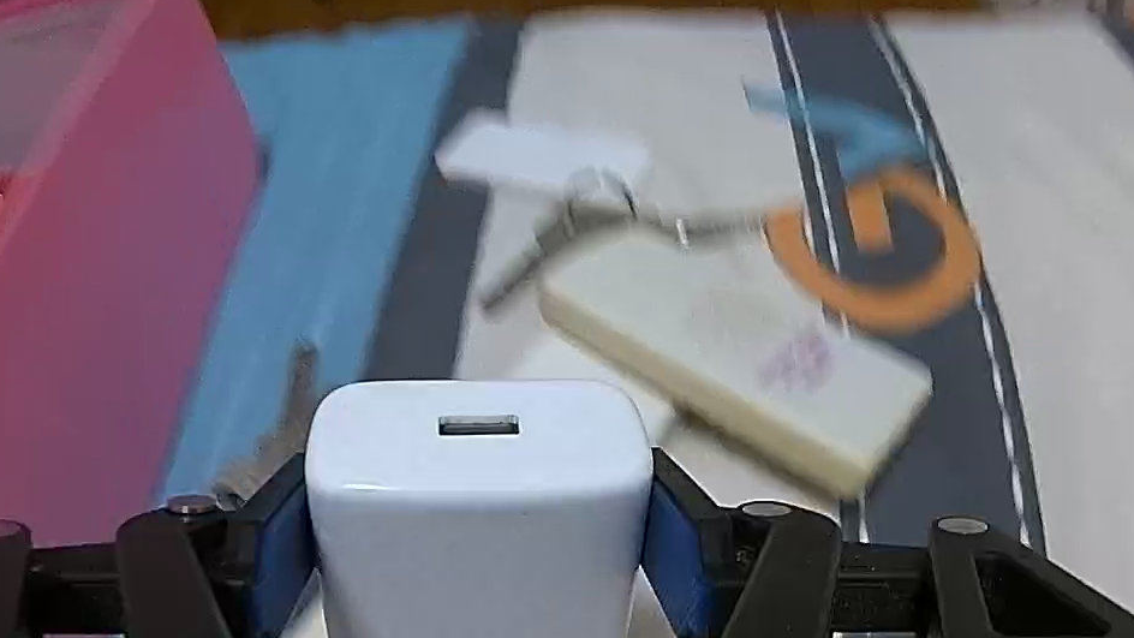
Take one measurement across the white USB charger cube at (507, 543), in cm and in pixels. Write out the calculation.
Physical size ~ 4.5 cm
Endpoints: (316, 543), (643, 543)
Apparent size = 643 - 316 = 327 px
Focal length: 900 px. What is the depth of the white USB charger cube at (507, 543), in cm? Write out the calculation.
Distance = focal length * physical size / apparent size = 900 * 4.5 / 327 = 12.4 cm
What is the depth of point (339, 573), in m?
0.119
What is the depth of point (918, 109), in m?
0.337
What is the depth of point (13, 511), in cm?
21.4
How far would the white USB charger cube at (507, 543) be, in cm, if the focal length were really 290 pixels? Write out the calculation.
Distance = focal length * physical size / apparent size = 290 * 4.5 / 327 = 4.0 cm
